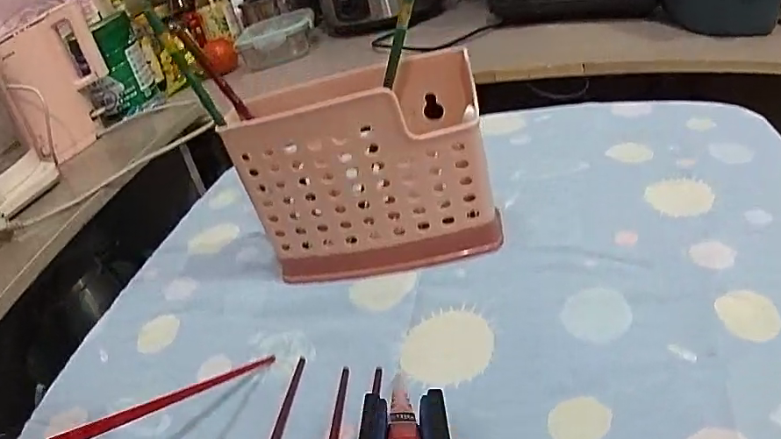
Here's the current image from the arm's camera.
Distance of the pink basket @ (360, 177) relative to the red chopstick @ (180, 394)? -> 20.8 cm
